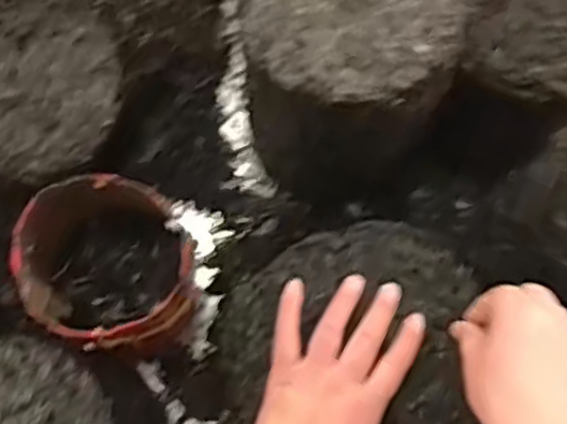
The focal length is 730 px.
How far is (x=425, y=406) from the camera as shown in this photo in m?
0.594

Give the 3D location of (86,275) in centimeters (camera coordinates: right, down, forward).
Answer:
(-22.2, 7.1, 82.8)

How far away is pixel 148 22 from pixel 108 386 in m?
0.468

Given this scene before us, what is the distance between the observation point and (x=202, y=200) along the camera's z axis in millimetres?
903

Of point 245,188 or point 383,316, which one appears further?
point 245,188

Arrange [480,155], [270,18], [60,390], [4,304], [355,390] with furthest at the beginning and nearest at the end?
[480,155] → [4,304] → [60,390] → [270,18] → [355,390]

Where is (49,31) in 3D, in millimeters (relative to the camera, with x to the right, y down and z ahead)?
(-266, -205, 817)

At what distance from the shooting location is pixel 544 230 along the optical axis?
0.632 meters

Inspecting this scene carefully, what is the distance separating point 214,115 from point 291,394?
463 mm

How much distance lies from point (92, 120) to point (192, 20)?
0.217 meters

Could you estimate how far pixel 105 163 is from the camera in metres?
0.885

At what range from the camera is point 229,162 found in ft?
3.010

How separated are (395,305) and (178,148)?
419 millimetres

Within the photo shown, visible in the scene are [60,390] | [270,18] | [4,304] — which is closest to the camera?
[270,18]

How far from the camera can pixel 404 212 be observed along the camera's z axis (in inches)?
36.11

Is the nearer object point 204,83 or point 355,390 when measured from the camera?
point 355,390

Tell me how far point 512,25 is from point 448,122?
18.0 centimetres

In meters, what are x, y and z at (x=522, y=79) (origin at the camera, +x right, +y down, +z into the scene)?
(0.235, -0.130, 0.713)

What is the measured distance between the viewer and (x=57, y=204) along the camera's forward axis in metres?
0.796

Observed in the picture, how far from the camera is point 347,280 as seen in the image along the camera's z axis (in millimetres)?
595

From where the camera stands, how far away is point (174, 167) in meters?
0.903

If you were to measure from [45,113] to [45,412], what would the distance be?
0.323m
